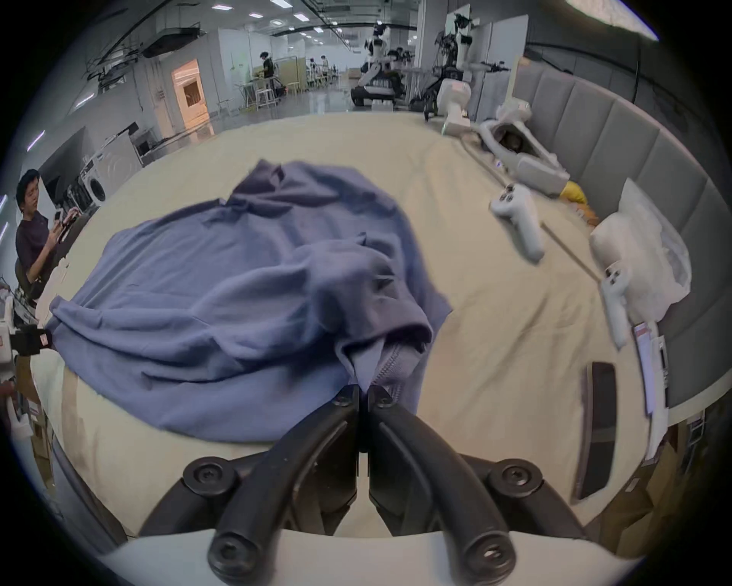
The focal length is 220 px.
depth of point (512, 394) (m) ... 0.15
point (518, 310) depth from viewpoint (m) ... 0.19
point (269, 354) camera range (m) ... 0.15
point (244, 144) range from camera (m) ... 0.46
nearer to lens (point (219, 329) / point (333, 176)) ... point (219, 329)
